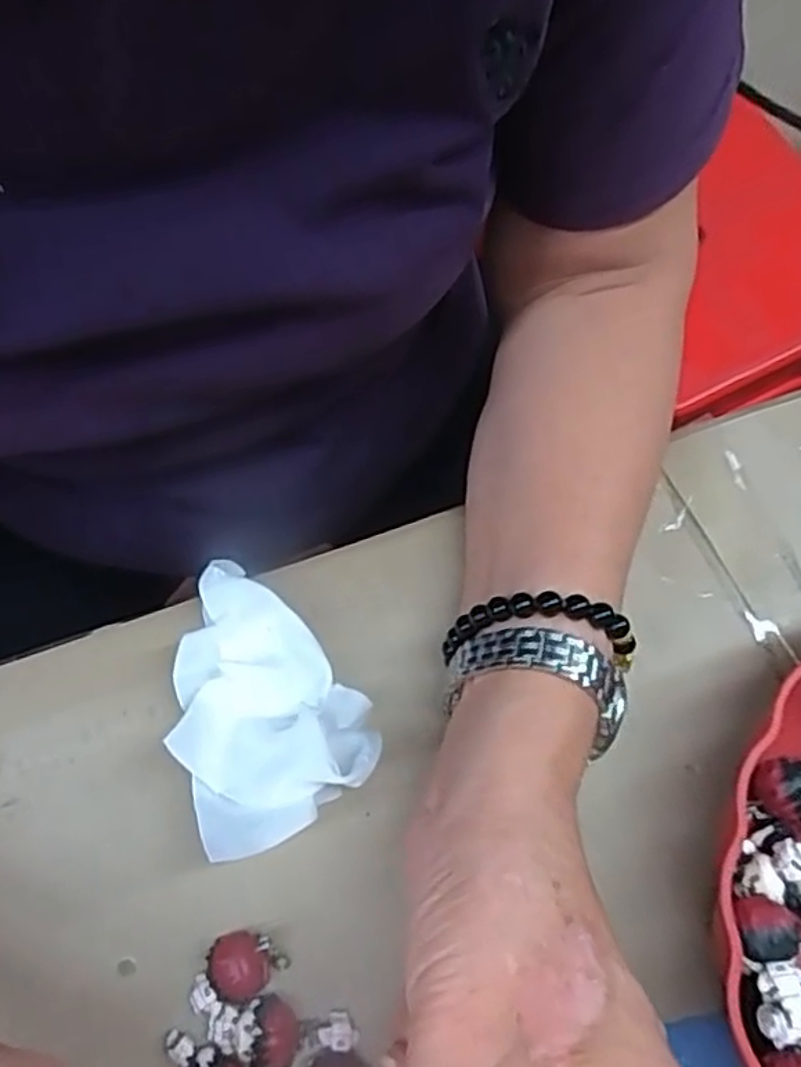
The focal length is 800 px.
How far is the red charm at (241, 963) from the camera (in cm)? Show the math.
Edge pixels: (214, 991), (269, 938)
Physical span ≈ 2.5 cm
Apparent span = √((269 − 214)² + (991 − 938)²) = 76 px
Distance from the camera = focal length × physical span / apparent span = 800 × 2.5 / 76 = 26.3 cm
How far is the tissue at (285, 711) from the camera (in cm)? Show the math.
Edge pixels: (230, 561), (230, 862)
Physical span ≈ 10.6 cm
Apparent span = 862 − 561 = 301 px
Distance from the camera = focal length × physical span / apparent span = 800 × 10.6 / 301 = 28.2 cm
